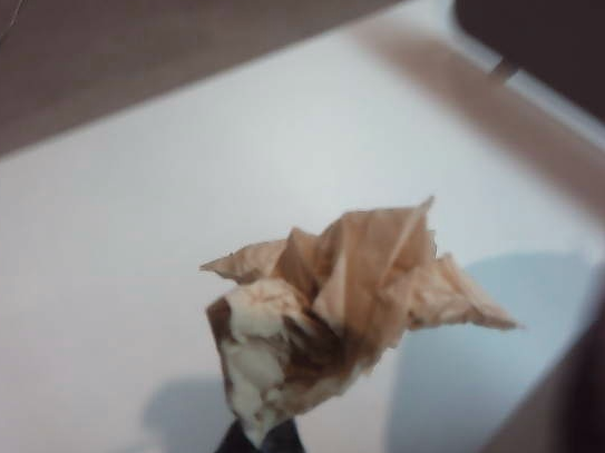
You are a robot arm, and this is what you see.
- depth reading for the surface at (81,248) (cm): 45.6
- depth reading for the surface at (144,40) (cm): 191.2
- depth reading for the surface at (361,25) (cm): 69.4
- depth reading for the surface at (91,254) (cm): 45.3
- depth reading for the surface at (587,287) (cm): 45.5
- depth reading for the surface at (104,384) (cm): 38.6
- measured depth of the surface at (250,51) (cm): 190.3
